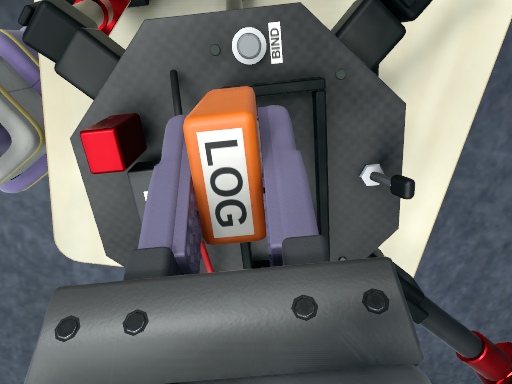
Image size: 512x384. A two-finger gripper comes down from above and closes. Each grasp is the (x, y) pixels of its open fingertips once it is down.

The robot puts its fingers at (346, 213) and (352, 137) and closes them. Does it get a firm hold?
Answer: No

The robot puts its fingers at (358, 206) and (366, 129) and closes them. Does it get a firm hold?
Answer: No

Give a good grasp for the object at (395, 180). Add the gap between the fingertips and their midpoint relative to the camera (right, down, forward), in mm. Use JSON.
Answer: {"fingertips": [[378, 200], [383, 148]], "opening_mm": 33, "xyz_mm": [73, -10, 210]}

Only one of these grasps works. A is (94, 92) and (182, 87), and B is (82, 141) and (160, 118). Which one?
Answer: B

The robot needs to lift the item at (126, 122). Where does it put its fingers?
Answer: [[77, 148], [172, 129]]

